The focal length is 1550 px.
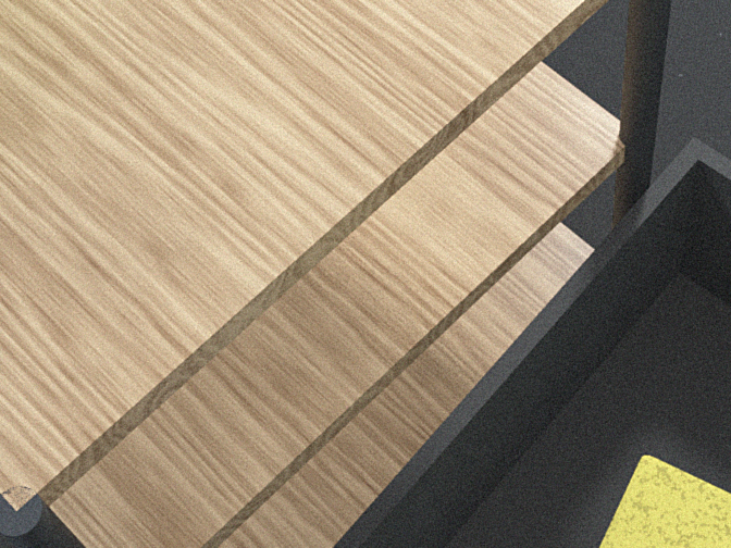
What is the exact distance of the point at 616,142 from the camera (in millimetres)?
689

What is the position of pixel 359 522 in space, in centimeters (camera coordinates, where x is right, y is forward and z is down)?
(-0.3, 65.6, 10.5)

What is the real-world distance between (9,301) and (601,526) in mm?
354

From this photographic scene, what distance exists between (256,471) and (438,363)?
186 mm

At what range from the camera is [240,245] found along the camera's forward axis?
527mm

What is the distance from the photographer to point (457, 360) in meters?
0.801

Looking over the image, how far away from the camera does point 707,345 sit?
801mm

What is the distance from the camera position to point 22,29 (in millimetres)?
578

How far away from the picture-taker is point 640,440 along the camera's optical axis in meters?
0.782

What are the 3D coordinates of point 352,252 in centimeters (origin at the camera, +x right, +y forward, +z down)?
(-0.5, 67.8, -0.9)

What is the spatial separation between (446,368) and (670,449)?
0.396 ft

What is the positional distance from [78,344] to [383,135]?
126 millimetres

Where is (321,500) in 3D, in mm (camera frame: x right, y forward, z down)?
(-22, 774, 113)

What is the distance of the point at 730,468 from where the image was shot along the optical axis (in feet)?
2.528

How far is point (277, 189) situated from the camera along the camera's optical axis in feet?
1.756

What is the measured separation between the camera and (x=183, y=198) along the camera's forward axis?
53.8 cm
